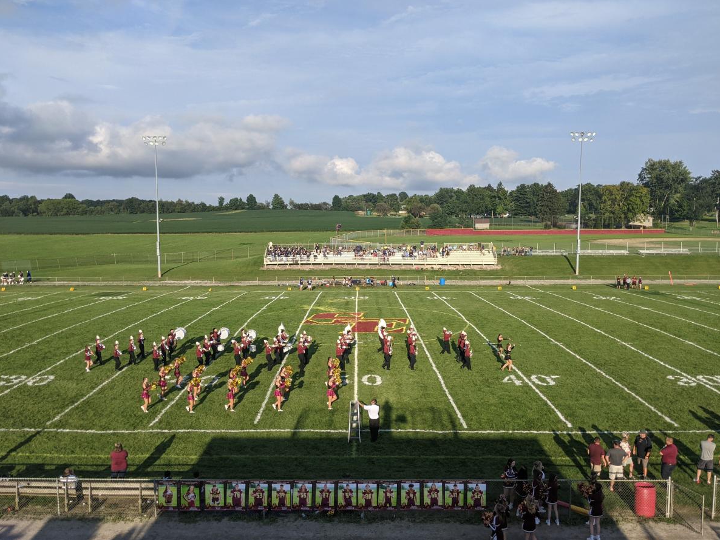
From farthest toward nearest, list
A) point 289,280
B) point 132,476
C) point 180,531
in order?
point 289,280 > point 132,476 > point 180,531

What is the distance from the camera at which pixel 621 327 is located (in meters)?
27.4

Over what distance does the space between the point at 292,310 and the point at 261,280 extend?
1555 cm

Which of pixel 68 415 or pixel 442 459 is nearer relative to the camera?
pixel 442 459

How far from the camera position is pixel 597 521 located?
9.88 meters

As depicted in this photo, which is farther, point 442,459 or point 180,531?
point 442,459

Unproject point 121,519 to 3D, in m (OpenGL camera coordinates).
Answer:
(-4.95, -5.17, -10.79)

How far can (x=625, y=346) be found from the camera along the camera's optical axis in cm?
2368

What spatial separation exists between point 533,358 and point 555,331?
18.4ft

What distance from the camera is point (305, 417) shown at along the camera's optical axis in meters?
16.2

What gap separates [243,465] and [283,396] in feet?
14.2

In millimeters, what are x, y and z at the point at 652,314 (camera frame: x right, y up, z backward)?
(17516, -2676, -30848)

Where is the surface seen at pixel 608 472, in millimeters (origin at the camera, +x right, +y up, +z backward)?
(6068, -4943, -12583)

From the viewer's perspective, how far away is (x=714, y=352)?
2254 cm

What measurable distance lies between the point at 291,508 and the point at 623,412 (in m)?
11.1

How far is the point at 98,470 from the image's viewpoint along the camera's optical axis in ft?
42.8

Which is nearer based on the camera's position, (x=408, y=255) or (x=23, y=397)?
(x=23, y=397)

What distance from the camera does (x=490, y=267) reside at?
174ft

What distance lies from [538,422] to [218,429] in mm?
9583

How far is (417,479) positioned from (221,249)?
67.8 metres

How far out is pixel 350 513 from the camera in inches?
435

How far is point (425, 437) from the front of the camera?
14.8m

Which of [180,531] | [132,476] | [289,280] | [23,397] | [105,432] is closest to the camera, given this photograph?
[180,531]
